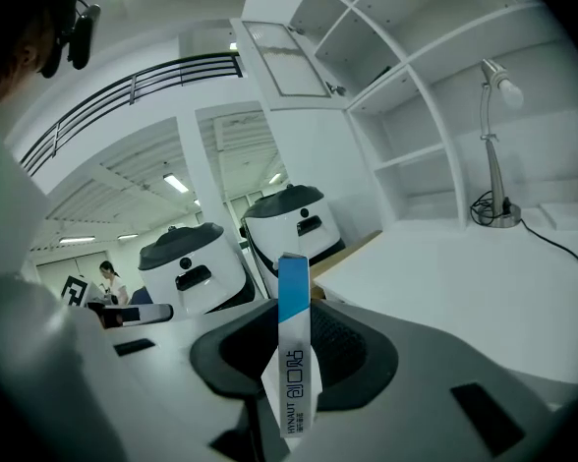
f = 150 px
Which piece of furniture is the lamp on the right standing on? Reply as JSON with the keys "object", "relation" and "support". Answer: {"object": "lamp", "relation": "on", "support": "white desk"}
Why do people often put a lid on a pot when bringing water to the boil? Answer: A lid keeps heat and steam in, so the water boils sooner.
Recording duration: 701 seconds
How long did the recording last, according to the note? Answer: The recording lasted 701 seconds.
Estimate, in the real 3D scene, the distance from the point at <162, 203> to the small blue-and-white box @ <292, 360>. Answer: 16.3 feet.
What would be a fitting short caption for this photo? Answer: Gripper camera view of an office
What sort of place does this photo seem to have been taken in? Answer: It seems to be a bright indoor office or workshop with white walls and ceiling lights.
